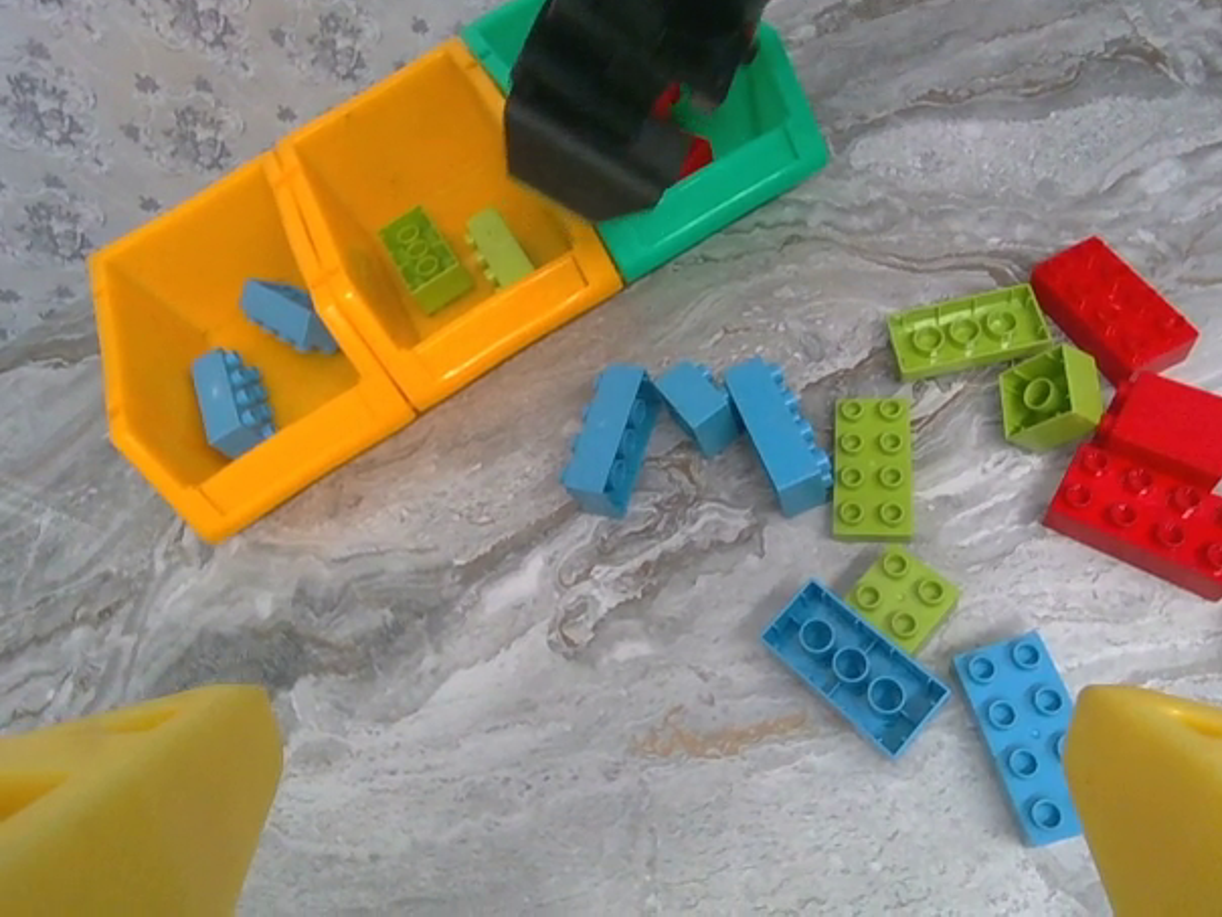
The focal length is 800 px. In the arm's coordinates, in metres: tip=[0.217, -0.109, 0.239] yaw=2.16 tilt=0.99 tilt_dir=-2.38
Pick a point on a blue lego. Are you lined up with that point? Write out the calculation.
Blue lego: at (231, 391)
Spot straight below the gripper: (834, 832)
Error right in the image ≈ -0.292 m
Error up in the image ≈ 0.212 m
Image right, in the arm's axes = (cos(yaw), sin(yaw)) = (cos(2.16), sin(2.16)) = (-0.556, 0.831)
Image up, in the arm's axes = (-sin(yaw), cos(yaw)) = (-0.831, -0.556)
Move = error right × image right + error up × image up = -0.292 × (-0.556, 0.831) + 0.212 × (-0.831, -0.556) = (-0.014, -0.361) m
Target = tip + move = (0.217, -0.109) + (-0.014, -0.361) = (0.203, -0.470) m
Distance to move = √((-0.014)² + (-0.361)²) = 0.361 m
Lined up (within 0.02 m)? 0.361 ≥ 0.02, so no
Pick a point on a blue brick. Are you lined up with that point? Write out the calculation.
Blue brick: at (879, 689)
Spot straight below the gripper: (834, 832)
Error right in the image ≈ 0.022 m
Error up in the image ≈ 0.047 m
Image right, in the arm's axes = (cos(yaw), sin(yaw)) = (cos(2.16), sin(2.16)) = (-0.556, 0.831)
Image up, in the arm's axes = (-sin(yaw), cos(yaw)) = (-0.831, -0.556)
Move = error right × image right + error up × image up = 0.022 × (-0.556, 0.831) + 0.047 × (-0.831, -0.556) = (-0.051, -0.008) m
Target = tip + move = (0.217, -0.109) + (-0.051, -0.008) = (0.166, -0.117) m
Distance to move = √((-0.051)² + (-0.008)²) = 0.052 m
Lined up (within 0.02 m)? 0.052 ≥ 0.02, so no
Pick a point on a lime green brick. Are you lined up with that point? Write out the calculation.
Lime green brick: at (875, 430)
Spot straight below the gripper: (834, 832)
Error right in the image ≈ 0.034 m
Error up in the image ≈ 0.155 m
Image right, in the arm's axes = (cos(yaw), sin(yaw)) = (cos(2.16), sin(2.16)) = (-0.556, 0.831)
Image up, in the arm's axes = (-sin(yaw), cos(yaw)) = (-0.831, -0.556)
Move = error right × image right + error up × image up = 0.034 × (-0.556, 0.831) + 0.155 × (-0.831, -0.556) = (-0.148, -0.058) m
Target = tip + move = (0.217, -0.109) + (-0.148, -0.058) = (0.069, -0.167) m
Distance to move = √((-0.148)² + (-0.058)²) = 0.159 m
Lined up (within 0.02 m)? 0.159 ≥ 0.02, so no
